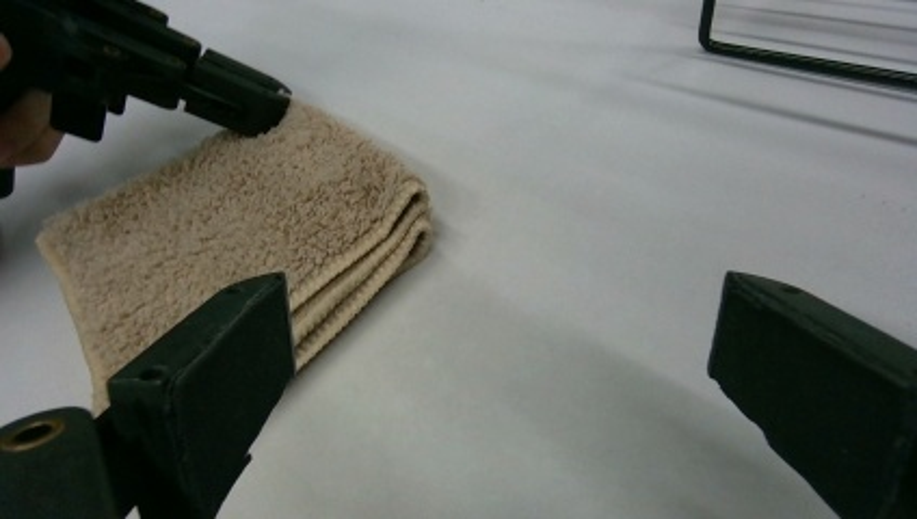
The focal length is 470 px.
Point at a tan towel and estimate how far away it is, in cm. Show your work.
Position in the image: (290, 200)
Edges: (77, 325), (421, 183)
Span in the image = sqrt((421 - 77)^2 + (325 - 183)^2) = 372 px
Real span: about 13.6 cm
Depth = focal length * real span / span in the image = 470 * 13.6 / 372 = 17.2 cm
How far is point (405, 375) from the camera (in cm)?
14.6
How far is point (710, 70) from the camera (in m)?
0.185
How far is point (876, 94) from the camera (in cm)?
16.0
